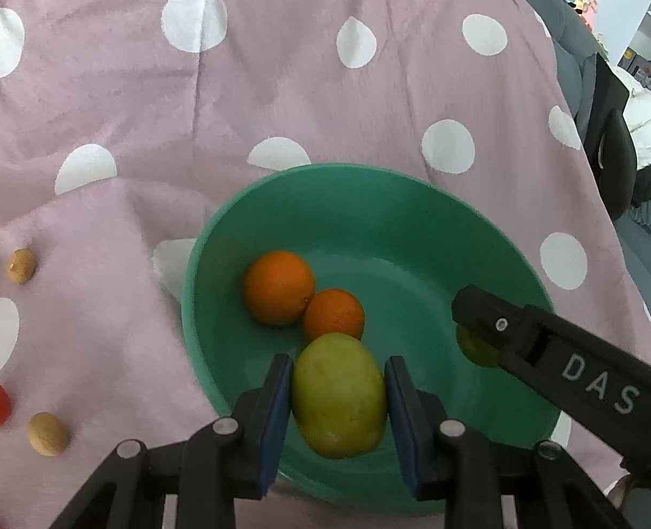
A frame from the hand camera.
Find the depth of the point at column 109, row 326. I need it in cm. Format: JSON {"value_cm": 17.8}
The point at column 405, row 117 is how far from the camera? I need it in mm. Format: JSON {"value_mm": 359}
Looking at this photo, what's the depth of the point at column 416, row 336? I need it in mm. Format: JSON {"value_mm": 231}
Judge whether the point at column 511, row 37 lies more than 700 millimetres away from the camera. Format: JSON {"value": false}
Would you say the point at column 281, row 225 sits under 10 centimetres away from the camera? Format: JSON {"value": false}
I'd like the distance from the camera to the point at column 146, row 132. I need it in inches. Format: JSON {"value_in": 10.8}
